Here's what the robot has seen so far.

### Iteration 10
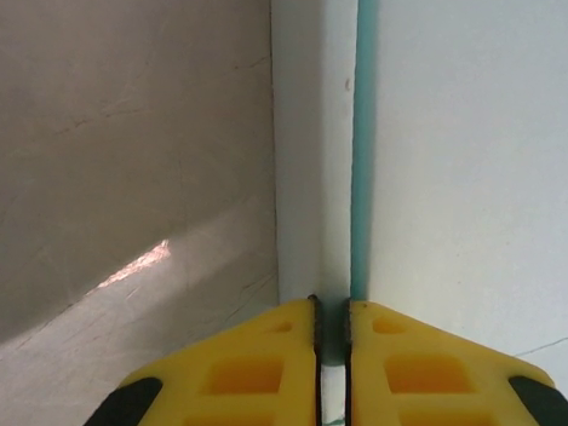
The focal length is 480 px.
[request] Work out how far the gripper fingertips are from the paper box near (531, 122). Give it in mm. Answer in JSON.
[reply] {"value_mm": 60}

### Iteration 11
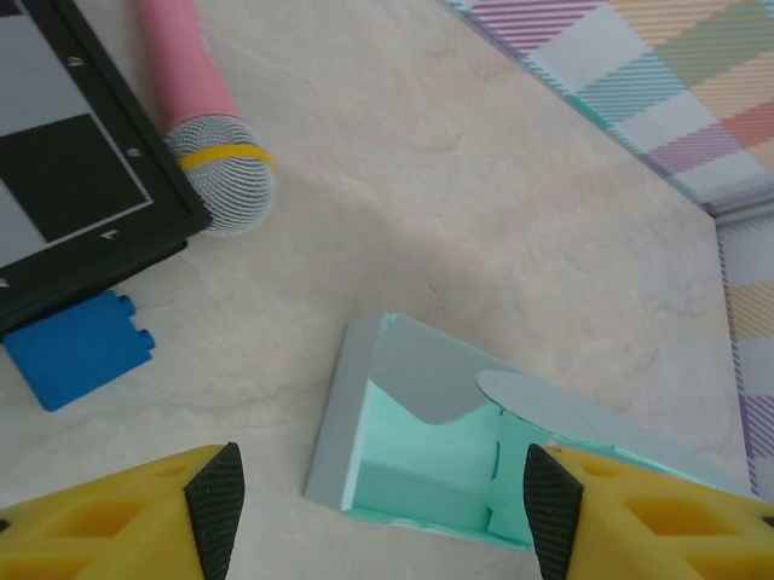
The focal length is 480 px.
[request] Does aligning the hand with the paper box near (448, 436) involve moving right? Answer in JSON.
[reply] {"value": true}

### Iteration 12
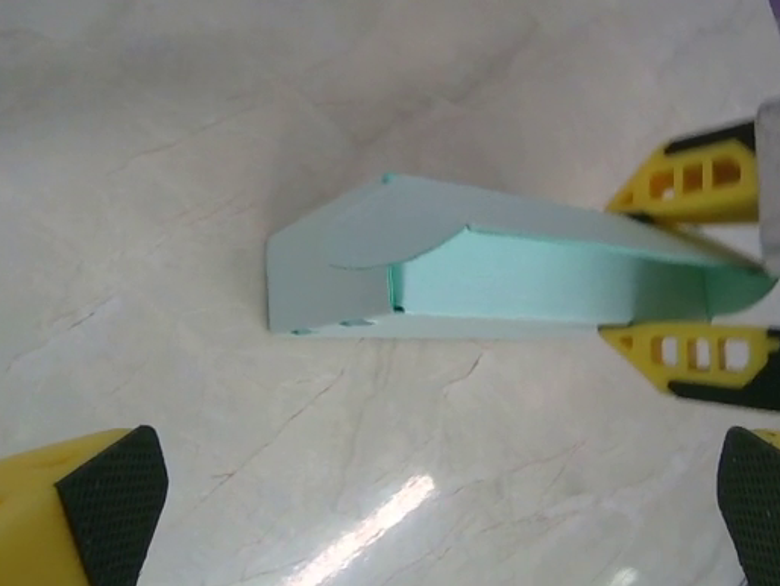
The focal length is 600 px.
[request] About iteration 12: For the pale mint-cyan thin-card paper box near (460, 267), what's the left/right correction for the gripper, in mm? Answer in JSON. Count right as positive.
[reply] {"right_mm": 6}

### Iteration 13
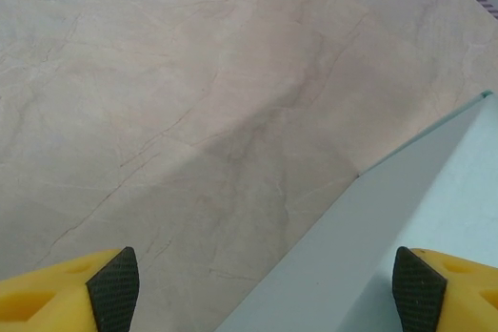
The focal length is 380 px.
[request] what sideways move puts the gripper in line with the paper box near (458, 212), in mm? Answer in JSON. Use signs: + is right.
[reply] {"right_mm": 61}
